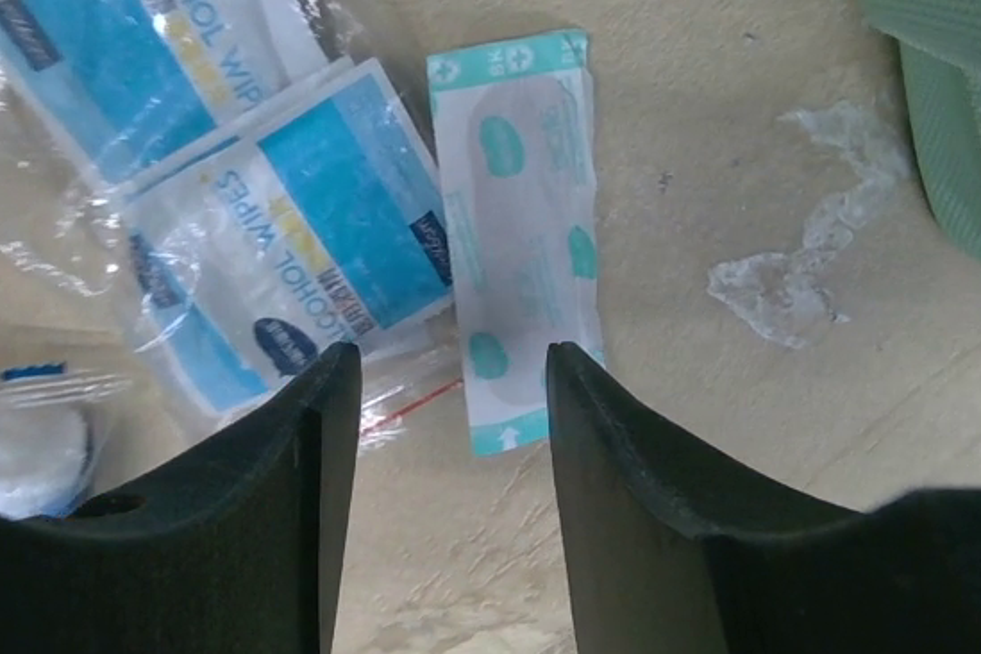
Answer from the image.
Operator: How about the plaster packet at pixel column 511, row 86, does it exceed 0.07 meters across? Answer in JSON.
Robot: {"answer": false}
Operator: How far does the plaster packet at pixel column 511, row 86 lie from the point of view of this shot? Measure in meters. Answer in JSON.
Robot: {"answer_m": 0.137}
